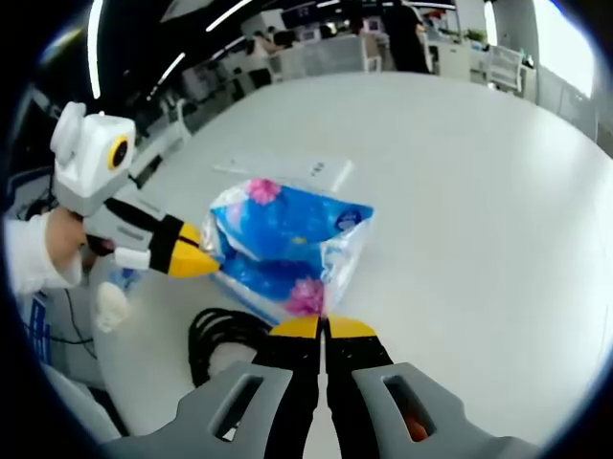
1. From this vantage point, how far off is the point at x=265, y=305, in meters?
Its depth is about 0.143 meters.
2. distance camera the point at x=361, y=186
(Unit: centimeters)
Depth: 22.8 centimeters.
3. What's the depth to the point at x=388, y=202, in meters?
It's roughly 0.205 meters from the lens.
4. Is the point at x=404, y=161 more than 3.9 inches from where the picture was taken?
Yes
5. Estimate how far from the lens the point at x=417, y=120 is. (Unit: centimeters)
That's 29.1 centimeters.
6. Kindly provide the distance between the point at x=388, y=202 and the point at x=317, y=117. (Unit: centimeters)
Looks like 27.8 centimeters.
